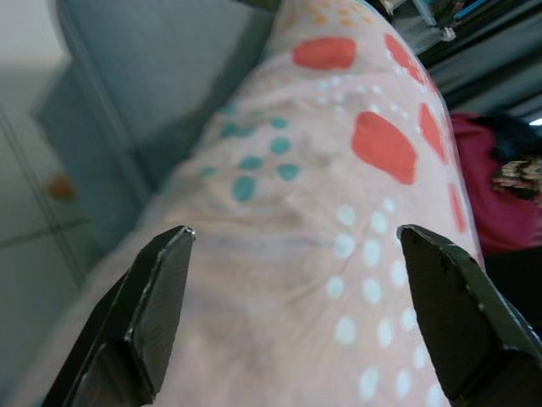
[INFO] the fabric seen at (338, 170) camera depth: 0.212 meters.
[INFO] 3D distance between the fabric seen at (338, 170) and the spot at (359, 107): 0.088 meters.
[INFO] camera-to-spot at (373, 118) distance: 0.272 meters.
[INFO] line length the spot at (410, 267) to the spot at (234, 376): 0.078 meters.
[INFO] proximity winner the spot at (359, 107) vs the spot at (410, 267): The spot at (410, 267).
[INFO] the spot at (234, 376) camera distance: 0.132 meters.
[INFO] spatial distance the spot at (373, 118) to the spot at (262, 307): 0.187 meters.
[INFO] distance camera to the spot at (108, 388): 0.067 meters.
